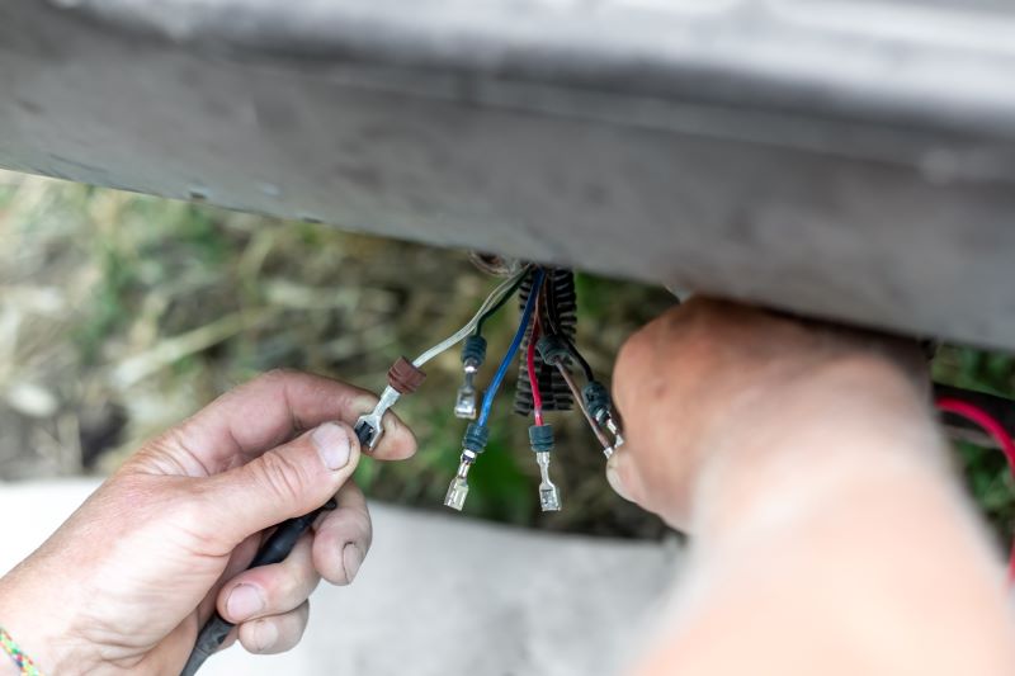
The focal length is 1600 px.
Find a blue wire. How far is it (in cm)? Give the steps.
Pixel: (510, 350)
Edge pixels: (480, 426), (542, 270)
Span in pixels = √((542 - 480)² + (426 - 270)²) = 168 px
Real span ≈ 7.4 cm
Depth = focal length × real span / span in pixels = 1600 × 7.4 / 168 = 70.5 cm
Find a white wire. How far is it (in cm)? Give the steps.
Pixel: (471, 322)
Edge pixels: (416, 367), (528, 268)
Span in pixels = √((528 - 416)² + (367 - 268)²) = 149 px
Real span ≈ 6.7 cm
Depth = focal length × real span / span in pixels = 1600 × 6.7 / 149 = 71.9 cm
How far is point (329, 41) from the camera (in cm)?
51.0
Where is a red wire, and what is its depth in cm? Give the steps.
Pixel: (532, 370)
Edge pixels: (536, 299), (537, 424)
Span in pixels = √((537 - 536)² + (424 - 299)²) = 125 px
Real span ≈ 5.4 cm
Depth = focal length × real span / span in pixels = 1600 × 5.4 / 125 = 69.1 cm
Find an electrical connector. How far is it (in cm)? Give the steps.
Pixel: (464, 464)
Edge pixels: (452, 507), (480, 425)
Span in pixels = √((480 - 452)² + (507 - 425)²) = 87 px
Real span ≈ 3.8 cm
Depth = focal length × real span / span in pixels = 1600 × 3.8 / 87 = 69.9 cm
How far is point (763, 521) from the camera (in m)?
0.498
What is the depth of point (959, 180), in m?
0.474
